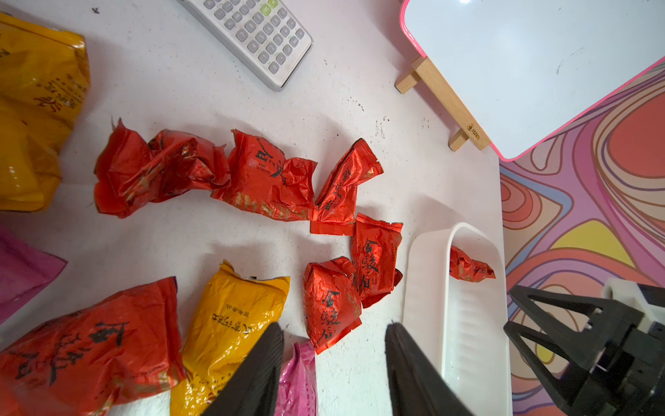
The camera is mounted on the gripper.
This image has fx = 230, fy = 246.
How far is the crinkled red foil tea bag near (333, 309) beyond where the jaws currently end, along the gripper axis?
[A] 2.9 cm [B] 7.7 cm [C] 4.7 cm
B
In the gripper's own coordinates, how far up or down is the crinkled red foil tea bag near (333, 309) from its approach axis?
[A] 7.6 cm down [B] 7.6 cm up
A
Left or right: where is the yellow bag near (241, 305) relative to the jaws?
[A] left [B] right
A
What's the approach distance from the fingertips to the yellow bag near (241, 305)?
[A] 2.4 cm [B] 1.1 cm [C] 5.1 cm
C
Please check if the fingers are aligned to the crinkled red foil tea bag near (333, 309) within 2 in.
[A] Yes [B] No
B
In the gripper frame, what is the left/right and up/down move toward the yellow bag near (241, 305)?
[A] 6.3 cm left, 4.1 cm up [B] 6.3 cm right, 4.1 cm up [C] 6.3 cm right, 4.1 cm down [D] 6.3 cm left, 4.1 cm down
D
